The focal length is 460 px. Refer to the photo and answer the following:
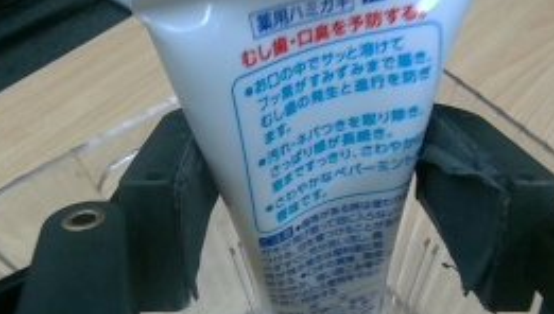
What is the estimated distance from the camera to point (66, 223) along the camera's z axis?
0.07m

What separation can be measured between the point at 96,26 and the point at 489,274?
162.9cm

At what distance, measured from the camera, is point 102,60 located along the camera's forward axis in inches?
12.71

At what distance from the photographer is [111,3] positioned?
5.257 feet

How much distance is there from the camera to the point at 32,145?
0.27 metres

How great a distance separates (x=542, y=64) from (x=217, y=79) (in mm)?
275

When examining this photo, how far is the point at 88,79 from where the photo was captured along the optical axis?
0.31m

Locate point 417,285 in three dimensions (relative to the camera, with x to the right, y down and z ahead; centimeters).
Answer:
(5.5, 5.0, 18.0)

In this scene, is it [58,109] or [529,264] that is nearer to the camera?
[529,264]

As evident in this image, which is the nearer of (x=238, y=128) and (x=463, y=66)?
(x=238, y=128)

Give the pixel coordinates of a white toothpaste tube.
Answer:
[334, 158]

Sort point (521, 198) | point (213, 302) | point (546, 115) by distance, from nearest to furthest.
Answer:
1. point (521, 198)
2. point (213, 302)
3. point (546, 115)

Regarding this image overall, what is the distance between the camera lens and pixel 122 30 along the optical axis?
1.140 feet

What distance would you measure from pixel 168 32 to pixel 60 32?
1.65 meters

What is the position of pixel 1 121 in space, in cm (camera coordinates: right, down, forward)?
(-17.4, -2.2, 28.9)

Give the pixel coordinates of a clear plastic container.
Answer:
(26,200)

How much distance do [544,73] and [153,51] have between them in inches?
10.03

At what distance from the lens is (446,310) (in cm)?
17.2

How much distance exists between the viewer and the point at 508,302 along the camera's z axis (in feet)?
0.26
